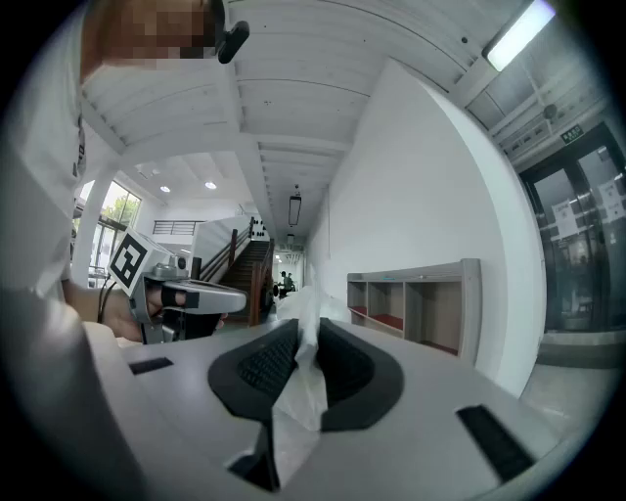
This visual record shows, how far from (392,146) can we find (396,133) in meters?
0.088

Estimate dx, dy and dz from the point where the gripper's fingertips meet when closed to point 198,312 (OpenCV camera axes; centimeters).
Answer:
(-13.2, 2.5, 3.4)

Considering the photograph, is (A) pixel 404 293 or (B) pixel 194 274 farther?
(B) pixel 194 274

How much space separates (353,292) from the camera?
3.713 feet

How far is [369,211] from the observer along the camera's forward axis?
3.714 ft

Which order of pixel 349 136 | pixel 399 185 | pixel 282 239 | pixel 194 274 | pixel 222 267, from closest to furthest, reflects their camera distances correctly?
pixel 399 185, pixel 349 136, pixel 194 274, pixel 222 267, pixel 282 239

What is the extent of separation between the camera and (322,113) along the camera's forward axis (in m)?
1.241

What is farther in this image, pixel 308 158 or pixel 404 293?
pixel 308 158

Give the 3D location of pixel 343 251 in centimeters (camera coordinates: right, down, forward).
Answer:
(33.4, 5.5, 167.3)

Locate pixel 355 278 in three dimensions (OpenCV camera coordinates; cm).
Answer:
(33.0, 25.3, 115.6)

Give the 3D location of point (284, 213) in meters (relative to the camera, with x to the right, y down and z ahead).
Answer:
(-0.791, -0.865, 3.731)

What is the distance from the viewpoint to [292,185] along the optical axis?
2567 mm

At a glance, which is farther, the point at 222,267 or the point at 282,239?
the point at 282,239

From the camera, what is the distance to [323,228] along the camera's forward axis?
2817 millimetres

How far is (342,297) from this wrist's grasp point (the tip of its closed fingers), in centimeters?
160.5

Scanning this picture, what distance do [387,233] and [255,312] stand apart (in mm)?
2933

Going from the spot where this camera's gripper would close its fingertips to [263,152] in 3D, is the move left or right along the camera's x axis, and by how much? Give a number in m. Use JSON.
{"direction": "left", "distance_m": 0.701}

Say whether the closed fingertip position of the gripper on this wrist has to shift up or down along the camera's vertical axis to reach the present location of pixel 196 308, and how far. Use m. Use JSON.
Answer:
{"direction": "down", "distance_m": 0.019}

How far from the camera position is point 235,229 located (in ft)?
15.938

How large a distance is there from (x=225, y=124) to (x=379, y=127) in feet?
5.087

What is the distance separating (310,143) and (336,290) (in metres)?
1.769

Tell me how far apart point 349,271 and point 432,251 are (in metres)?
0.964

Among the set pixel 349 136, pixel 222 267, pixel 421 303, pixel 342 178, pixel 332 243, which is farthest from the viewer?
pixel 222 267

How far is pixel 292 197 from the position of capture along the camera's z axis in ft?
7.747

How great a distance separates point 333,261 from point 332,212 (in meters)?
0.761

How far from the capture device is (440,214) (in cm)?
50.8

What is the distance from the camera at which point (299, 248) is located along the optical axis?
6.175 meters
